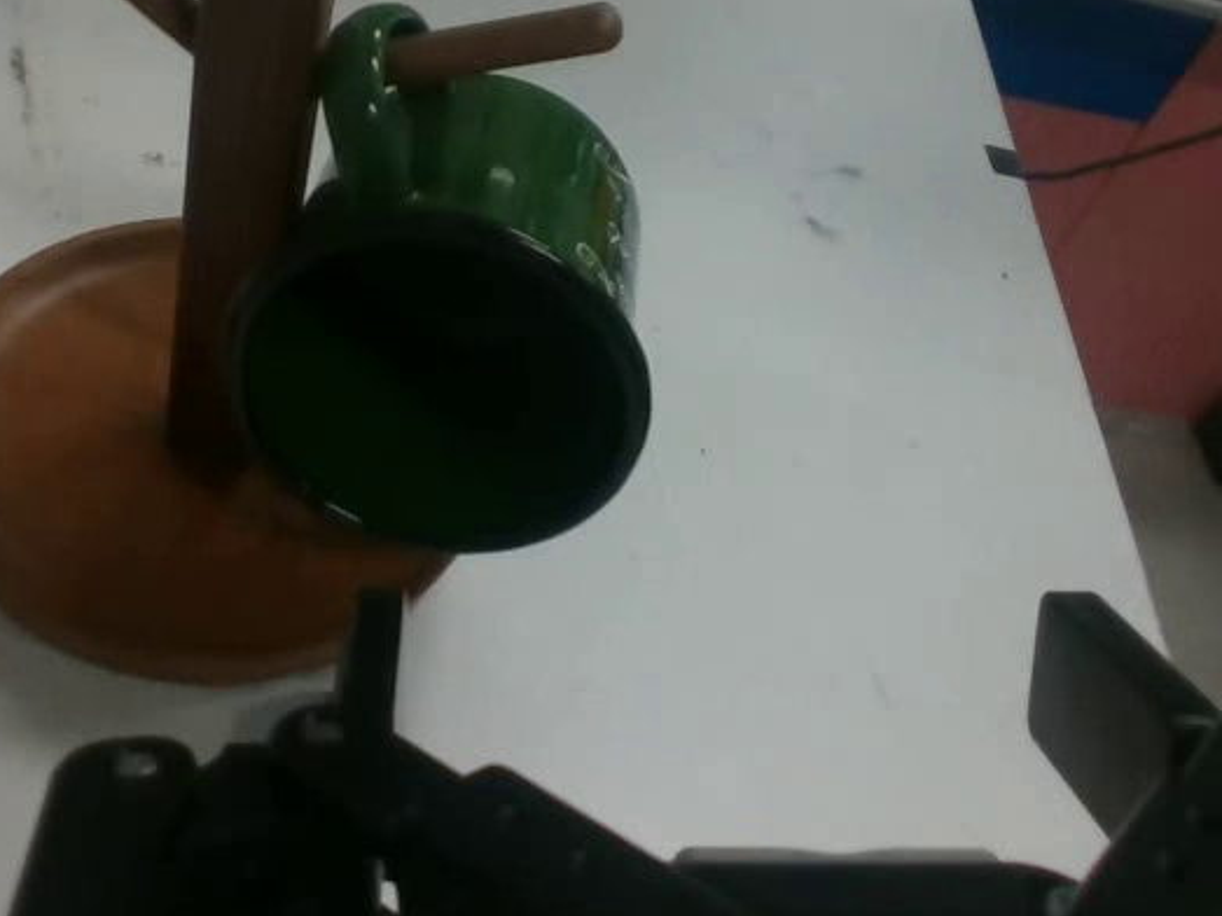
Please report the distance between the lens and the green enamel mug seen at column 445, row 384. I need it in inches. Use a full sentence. From where the picture was taken, the green enamel mug seen at column 445, row 384 is about 14 in away.
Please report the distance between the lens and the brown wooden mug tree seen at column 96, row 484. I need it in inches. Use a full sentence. From where the picture was taken, the brown wooden mug tree seen at column 96, row 484 is about 14 in away.
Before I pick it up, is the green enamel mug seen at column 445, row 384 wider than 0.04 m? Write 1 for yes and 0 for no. 1
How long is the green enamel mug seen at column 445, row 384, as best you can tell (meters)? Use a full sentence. The physical length of the green enamel mug seen at column 445, row 384 comes to roughly 0.11 m.
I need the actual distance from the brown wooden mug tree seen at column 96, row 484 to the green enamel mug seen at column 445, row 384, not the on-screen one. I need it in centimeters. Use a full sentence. A straight line from the brown wooden mug tree seen at column 96, row 484 to the green enamel mug seen at column 445, row 384 would be 9 cm long.
